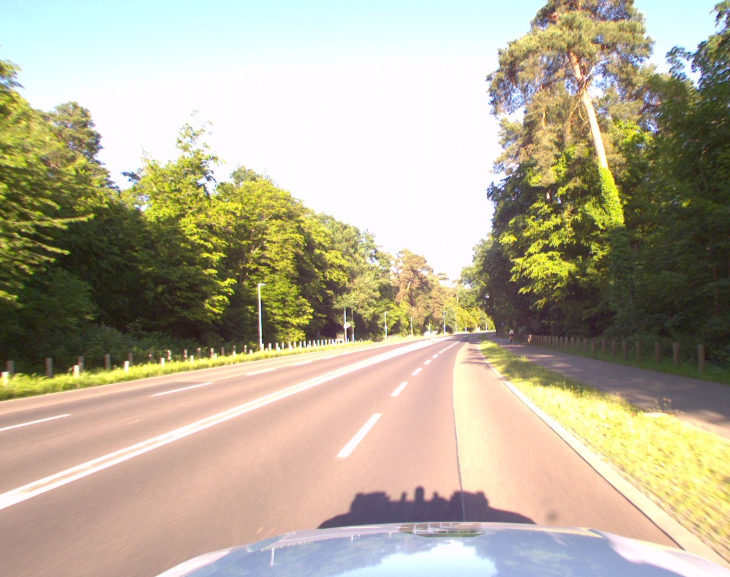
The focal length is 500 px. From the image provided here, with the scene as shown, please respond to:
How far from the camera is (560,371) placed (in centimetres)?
1569

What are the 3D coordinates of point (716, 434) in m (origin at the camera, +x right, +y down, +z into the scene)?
(4.63, 1.89, 5.93)

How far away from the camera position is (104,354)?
23579 millimetres

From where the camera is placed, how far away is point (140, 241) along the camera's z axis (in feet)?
114

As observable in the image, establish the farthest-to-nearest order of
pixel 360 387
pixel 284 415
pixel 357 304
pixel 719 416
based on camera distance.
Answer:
pixel 357 304, pixel 360 387, pixel 284 415, pixel 719 416

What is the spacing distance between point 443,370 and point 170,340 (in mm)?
22072

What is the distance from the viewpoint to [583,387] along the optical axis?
11.4m

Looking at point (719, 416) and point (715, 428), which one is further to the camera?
point (719, 416)

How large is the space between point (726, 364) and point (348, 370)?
12.7 metres

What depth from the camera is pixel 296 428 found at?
7971 millimetres

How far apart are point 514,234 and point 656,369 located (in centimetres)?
2238

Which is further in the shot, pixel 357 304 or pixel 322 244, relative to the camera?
pixel 357 304

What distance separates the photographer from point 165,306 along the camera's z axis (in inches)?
1323

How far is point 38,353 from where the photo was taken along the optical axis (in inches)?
872

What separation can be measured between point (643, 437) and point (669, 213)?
11291 mm

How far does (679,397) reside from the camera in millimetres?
9289

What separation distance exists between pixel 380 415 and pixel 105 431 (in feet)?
14.1

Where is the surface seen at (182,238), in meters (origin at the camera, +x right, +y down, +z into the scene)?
(-11.41, -3.02, 34.79)

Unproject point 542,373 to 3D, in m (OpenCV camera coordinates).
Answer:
(5.56, 2.60, 14.91)

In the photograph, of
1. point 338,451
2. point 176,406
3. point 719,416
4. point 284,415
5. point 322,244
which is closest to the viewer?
point 338,451

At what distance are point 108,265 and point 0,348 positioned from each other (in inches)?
346

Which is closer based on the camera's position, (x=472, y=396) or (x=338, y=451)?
(x=338, y=451)

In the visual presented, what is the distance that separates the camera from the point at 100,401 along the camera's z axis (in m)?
12.1
